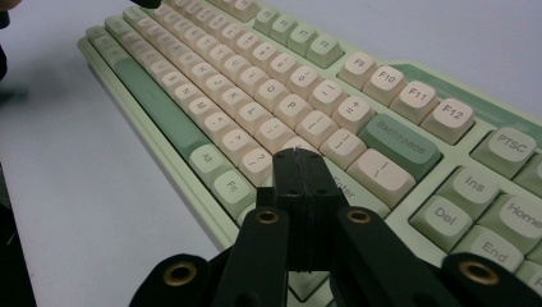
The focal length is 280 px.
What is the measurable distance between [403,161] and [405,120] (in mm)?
27

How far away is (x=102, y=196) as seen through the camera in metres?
0.179

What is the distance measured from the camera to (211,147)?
154 millimetres

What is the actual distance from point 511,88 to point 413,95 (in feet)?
0.320

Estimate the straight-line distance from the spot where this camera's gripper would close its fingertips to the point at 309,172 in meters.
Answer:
0.023

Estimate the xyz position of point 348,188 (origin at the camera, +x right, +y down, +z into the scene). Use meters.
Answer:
(0.036, 0.016, 0.127)

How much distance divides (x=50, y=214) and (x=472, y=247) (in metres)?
0.230

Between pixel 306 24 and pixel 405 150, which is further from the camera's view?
pixel 306 24

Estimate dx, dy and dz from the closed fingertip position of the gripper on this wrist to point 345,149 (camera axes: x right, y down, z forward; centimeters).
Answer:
(2.9, -0.9, 2.6)

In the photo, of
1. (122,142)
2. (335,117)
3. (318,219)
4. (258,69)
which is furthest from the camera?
(122,142)

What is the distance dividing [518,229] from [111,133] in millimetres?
243

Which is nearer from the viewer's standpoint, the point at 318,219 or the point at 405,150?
the point at 318,219

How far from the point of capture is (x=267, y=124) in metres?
0.155

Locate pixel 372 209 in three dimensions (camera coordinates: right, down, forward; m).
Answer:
(0.045, 0.025, 0.122)

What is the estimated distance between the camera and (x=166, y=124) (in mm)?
169

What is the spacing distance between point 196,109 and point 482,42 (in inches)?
8.71

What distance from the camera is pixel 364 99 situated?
0.156 m

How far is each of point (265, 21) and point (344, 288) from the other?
18.8 cm

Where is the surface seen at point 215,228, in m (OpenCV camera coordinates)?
(-0.027, 0.036, 0.134)

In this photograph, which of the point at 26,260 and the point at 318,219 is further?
the point at 26,260

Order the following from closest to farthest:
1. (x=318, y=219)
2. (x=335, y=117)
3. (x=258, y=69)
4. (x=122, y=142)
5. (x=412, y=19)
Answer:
(x=318, y=219)
(x=335, y=117)
(x=258, y=69)
(x=122, y=142)
(x=412, y=19)

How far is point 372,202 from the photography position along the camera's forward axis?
123mm

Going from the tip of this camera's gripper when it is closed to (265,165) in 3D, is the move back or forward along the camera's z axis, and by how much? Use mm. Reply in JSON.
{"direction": "forward", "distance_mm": 28}

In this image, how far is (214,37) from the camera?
208 mm

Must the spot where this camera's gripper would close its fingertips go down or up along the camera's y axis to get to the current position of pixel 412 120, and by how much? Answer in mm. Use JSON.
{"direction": "up", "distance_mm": 23}

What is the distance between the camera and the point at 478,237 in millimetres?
107

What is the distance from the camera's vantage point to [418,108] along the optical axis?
0.139 metres
